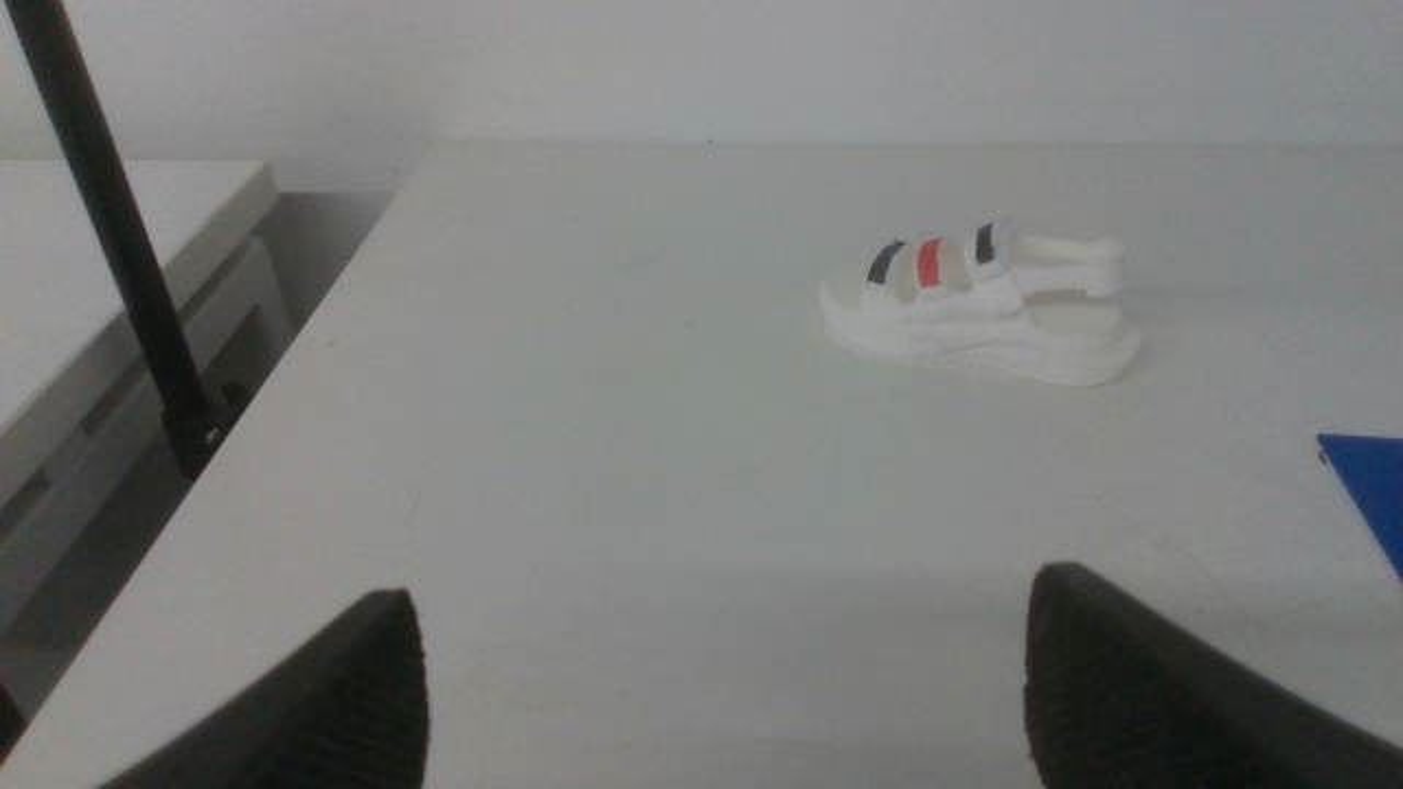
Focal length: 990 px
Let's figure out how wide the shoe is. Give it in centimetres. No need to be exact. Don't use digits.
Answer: Six centimetres
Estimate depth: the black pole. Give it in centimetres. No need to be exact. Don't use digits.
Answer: Forty-one centimetres
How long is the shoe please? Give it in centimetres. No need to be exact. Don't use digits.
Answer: Eleven centimetres
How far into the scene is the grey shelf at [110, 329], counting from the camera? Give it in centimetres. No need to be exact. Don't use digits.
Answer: Forty-four centimetres
